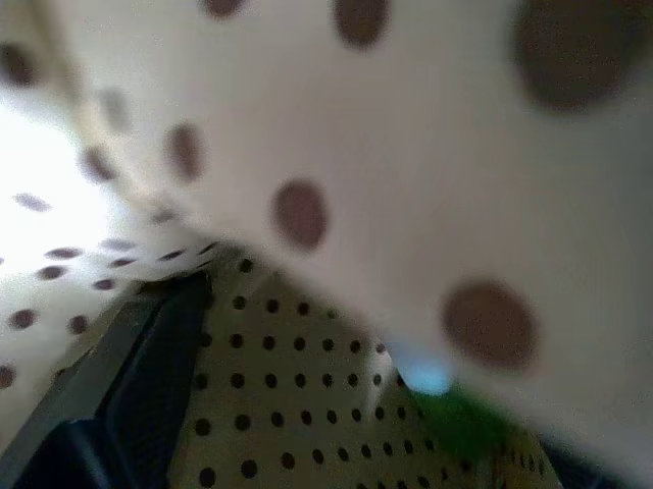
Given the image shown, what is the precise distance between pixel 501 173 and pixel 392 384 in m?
0.090

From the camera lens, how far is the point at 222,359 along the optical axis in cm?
9.3

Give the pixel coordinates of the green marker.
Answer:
(459, 420)

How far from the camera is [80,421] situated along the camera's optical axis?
0.179 feet

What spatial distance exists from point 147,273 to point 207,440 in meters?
0.040

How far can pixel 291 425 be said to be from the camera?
98mm

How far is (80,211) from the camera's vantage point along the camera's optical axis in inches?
2.49

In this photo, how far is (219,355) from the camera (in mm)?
94

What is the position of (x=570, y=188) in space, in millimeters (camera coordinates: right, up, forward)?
(26, 6, 42)

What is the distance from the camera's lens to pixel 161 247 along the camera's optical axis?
72mm

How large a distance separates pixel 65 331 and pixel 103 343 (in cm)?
2.2

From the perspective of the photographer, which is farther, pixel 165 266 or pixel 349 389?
pixel 349 389

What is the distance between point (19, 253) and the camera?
0.072 metres

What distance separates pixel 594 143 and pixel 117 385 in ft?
0.234

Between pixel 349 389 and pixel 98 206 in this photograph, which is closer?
pixel 98 206

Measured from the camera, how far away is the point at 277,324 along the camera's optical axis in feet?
0.342

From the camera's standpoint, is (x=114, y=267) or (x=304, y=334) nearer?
(x=114, y=267)

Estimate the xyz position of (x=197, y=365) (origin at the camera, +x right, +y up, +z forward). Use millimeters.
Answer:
(-28, -28, 91)
